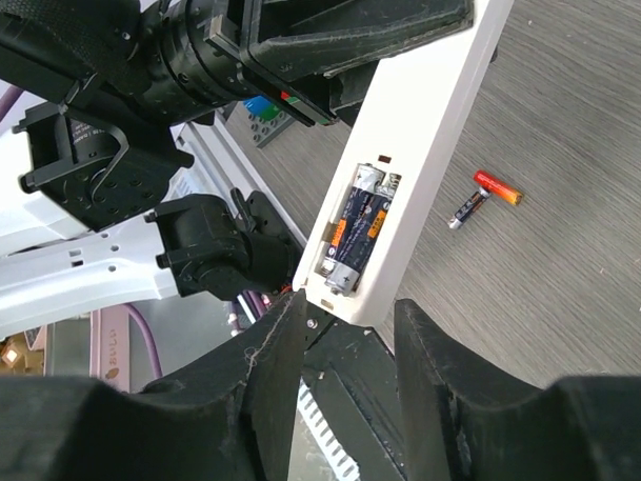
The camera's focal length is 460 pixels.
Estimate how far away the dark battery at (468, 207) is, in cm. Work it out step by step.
Real size ≈ 4.2 cm
Edge pixels: (450, 227), (486, 190)
Size in pixels = √((486 - 450)² + (227 - 190)²) = 52 px
Distance = focal length × real size / size in pixels = 460 × 4.2 / 52 = 37.2 cm
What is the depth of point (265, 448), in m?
0.08
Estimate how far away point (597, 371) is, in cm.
31.2
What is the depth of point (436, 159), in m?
0.16
